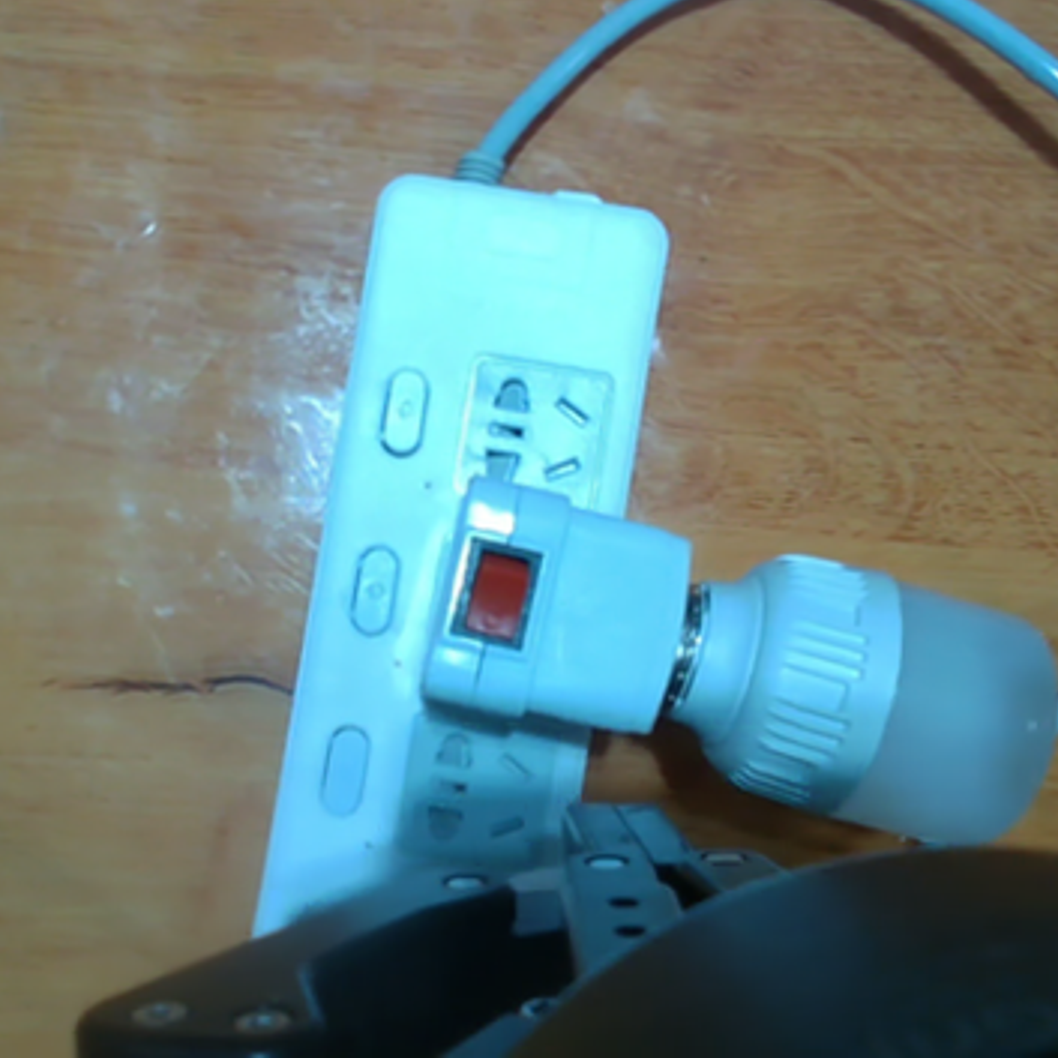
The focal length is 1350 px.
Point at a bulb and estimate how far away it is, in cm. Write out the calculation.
Position in the image: (867, 687)
Edge pixels: (684, 652), (1053, 744)
Size in the image = √((1053 − 684)² + (744 − 652)²) = 380 px
Physical size ≈ 7.1 cm
Distance from the camera = focal length × physical size / size in the image = 1350 × 7.1 / 380 = 25.2 cm
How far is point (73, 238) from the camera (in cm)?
35.2
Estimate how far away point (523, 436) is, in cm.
31.6
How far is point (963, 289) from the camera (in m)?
0.348
